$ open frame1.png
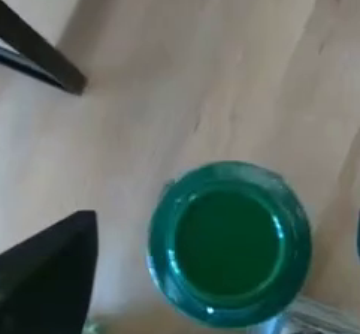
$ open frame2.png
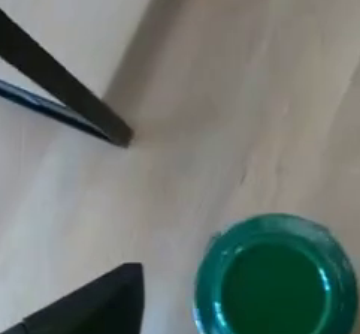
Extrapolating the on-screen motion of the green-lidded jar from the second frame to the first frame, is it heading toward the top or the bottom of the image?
The top.

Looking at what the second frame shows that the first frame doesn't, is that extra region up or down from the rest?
Up.

